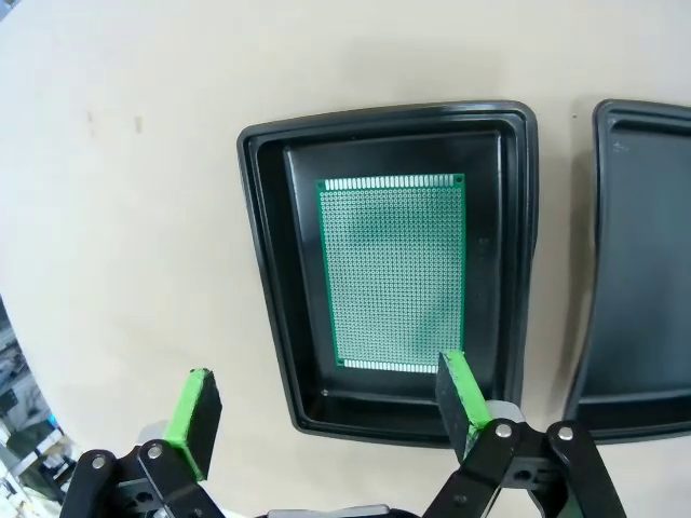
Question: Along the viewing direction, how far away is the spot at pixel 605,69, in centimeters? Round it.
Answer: Approximately 14 cm.

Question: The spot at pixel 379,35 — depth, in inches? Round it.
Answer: It's roughly 7 in from the lens.

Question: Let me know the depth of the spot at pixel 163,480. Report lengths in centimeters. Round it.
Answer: It's roughly 8 cm from the lens.

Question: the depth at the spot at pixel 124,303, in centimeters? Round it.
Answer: Close to 29 cm.

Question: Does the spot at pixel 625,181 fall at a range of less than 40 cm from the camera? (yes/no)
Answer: Yes.

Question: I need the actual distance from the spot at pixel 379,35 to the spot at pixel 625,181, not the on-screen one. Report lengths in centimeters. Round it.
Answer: Best guess: 15 cm.

